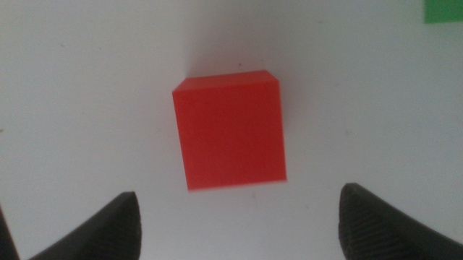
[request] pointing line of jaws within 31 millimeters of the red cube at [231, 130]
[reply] Yes
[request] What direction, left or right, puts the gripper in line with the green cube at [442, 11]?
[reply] Right
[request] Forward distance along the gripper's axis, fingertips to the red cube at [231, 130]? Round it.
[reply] Approx. 3 centimeters
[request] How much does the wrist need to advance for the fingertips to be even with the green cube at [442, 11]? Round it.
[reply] Approx. 9 centimeters
